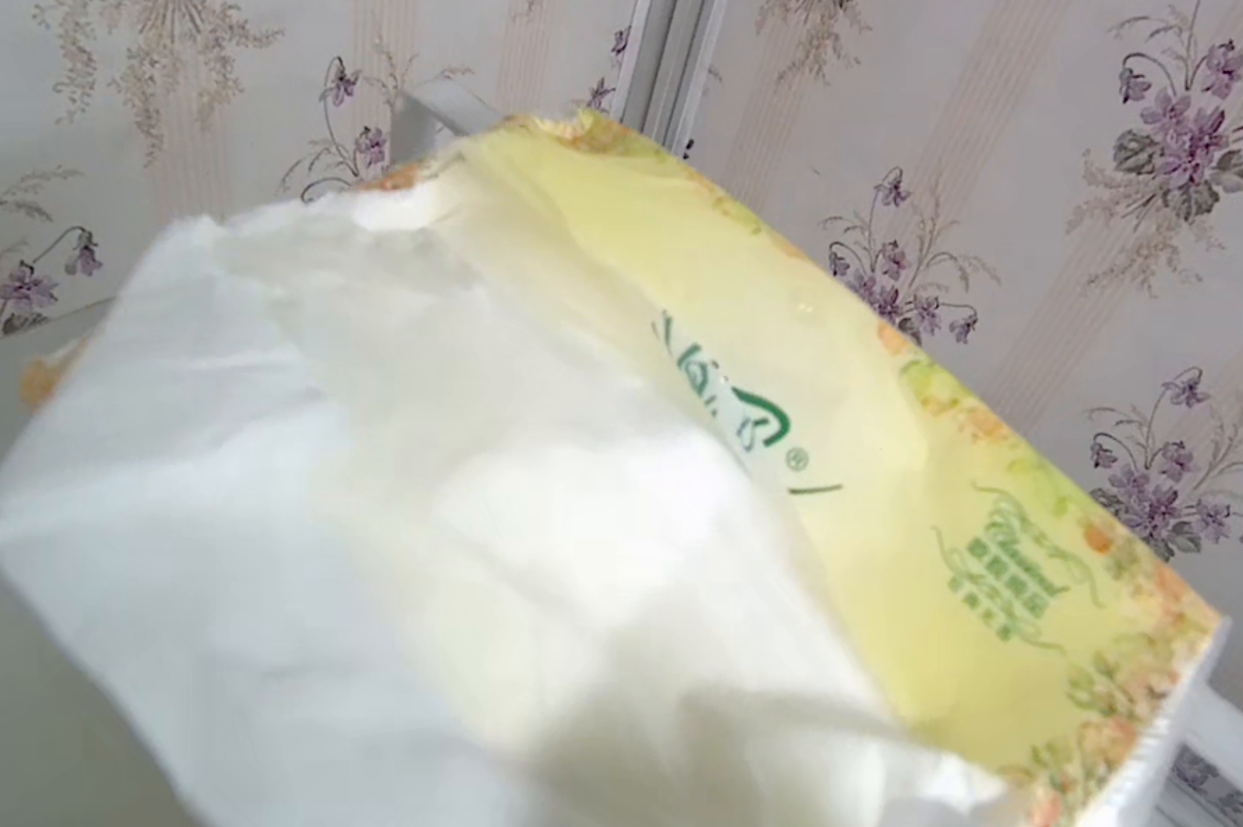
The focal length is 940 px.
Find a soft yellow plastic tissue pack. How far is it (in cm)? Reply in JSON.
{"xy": [1027, 631], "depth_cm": 12.8}
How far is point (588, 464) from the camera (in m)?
0.109
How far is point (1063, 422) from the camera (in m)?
0.610
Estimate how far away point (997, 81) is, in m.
0.548
